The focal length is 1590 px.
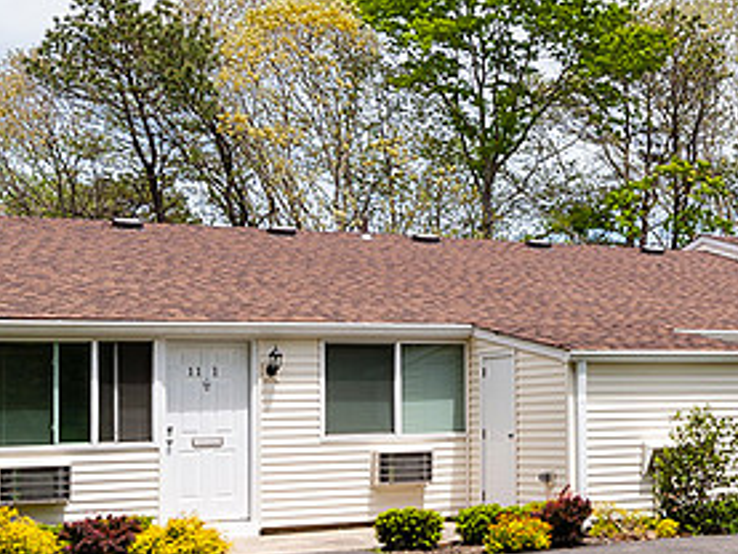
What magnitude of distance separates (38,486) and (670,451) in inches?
301

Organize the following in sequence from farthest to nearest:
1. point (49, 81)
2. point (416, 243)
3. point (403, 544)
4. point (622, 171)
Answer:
point (622, 171)
point (49, 81)
point (416, 243)
point (403, 544)

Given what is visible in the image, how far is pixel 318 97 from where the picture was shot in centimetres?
3815

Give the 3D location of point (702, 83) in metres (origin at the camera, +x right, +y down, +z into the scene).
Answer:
(9.28, -5.38, 43.90)

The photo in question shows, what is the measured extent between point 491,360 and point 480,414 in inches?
29.7

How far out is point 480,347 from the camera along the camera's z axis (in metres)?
21.0

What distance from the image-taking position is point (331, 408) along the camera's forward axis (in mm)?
20224

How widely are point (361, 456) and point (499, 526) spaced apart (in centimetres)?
353

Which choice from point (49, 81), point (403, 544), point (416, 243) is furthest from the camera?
point (49, 81)

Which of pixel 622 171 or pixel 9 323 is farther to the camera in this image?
pixel 622 171

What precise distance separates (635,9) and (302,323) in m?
26.8

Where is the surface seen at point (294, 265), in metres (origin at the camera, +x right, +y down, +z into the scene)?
(-1.08, -0.18, 23.14)

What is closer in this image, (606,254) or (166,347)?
(166,347)

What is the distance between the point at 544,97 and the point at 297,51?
27.6ft

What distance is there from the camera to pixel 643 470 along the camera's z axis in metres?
19.7

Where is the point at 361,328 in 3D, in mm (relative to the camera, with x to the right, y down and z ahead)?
(-100, 658, 20228)

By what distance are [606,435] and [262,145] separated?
19.6 meters

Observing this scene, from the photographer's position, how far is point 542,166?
44495 millimetres

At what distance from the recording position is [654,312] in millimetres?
23650

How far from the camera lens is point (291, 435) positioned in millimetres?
19821

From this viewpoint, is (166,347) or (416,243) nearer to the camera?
(166,347)

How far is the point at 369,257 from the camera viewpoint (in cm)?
2468

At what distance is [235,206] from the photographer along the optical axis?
3846 cm
